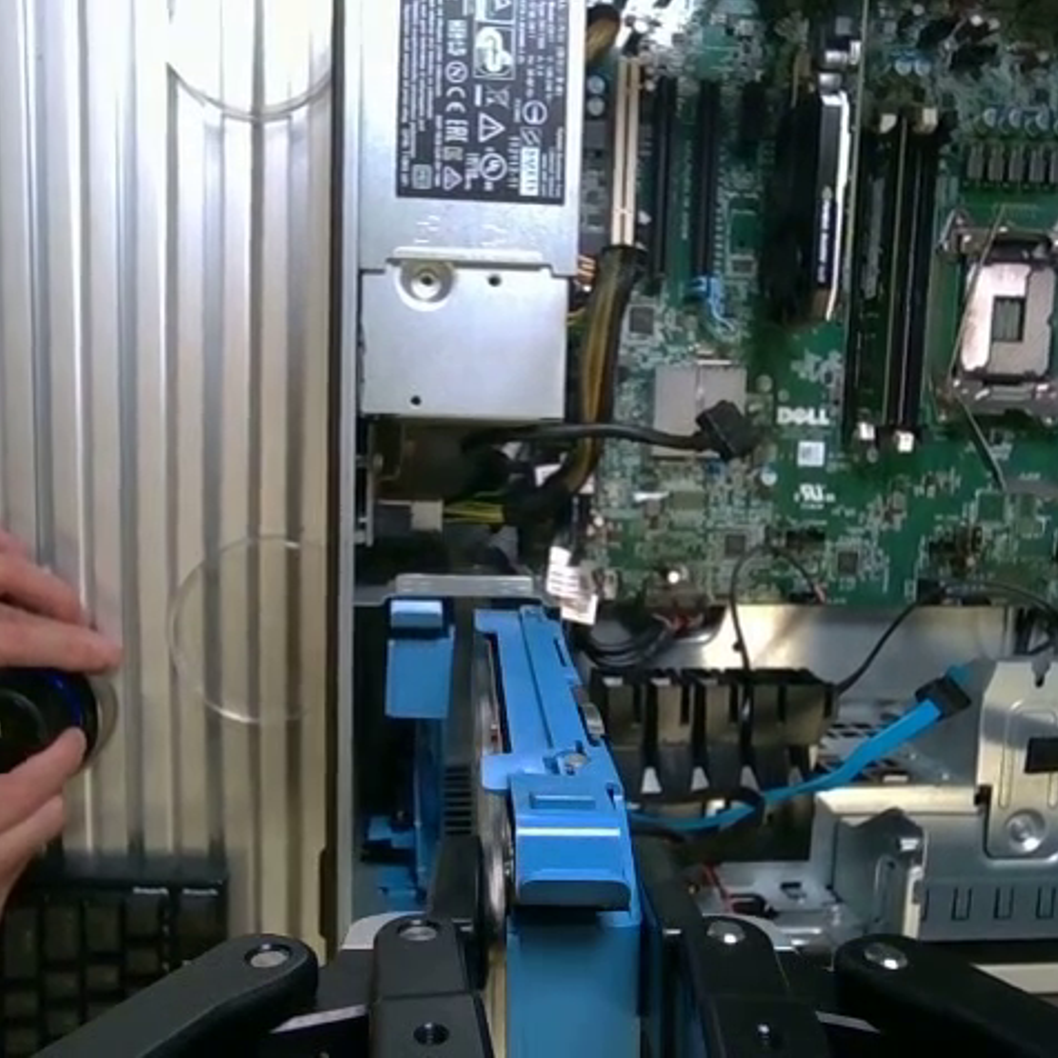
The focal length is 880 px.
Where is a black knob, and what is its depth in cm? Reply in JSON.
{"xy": [7, 714], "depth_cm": 38.4}
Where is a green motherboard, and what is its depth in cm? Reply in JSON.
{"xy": [1014, 152], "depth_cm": 41.5}
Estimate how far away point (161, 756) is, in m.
0.44
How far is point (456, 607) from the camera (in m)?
0.29
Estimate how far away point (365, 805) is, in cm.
33.1
